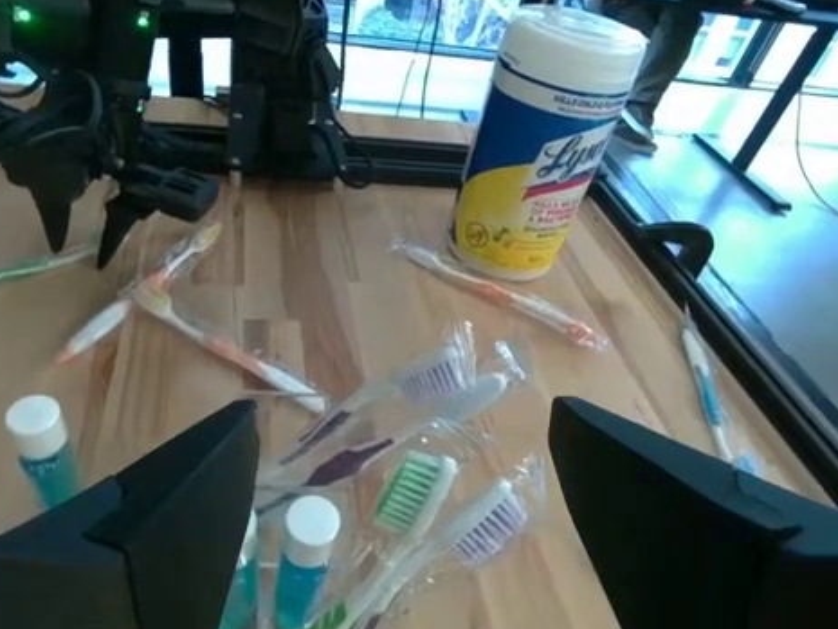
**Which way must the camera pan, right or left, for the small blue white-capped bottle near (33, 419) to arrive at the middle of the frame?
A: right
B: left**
B

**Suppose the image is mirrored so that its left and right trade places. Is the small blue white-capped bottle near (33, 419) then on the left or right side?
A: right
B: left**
A

